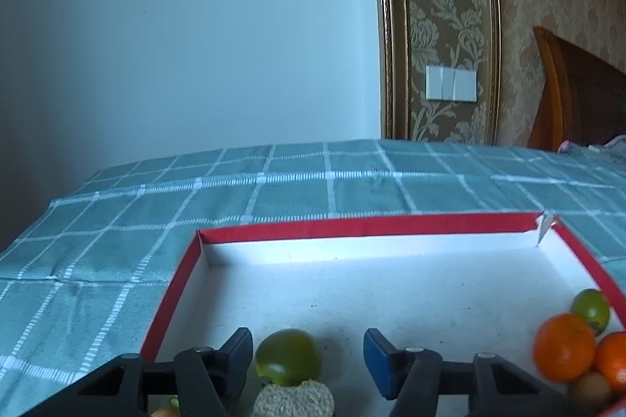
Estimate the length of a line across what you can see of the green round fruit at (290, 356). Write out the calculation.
True size: about 3.2 cm
Opposite edges: (256, 368), (317, 348)
Size in pixels = sqrt((317 - 256)^2 + (368 - 348)^2) = 64 px
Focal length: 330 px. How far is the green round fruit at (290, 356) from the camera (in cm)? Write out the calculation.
Depth = focal length * true size / size in pixels = 330 * 3.2 / 64 = 16.5 cm
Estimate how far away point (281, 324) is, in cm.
21.4
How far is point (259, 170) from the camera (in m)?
0.467
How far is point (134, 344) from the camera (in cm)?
20.5
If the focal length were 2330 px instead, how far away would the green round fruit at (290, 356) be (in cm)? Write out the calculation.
Depth = focal length * true size / size in pixels = 2330 * 3.2 / 64 = 116.5 cm
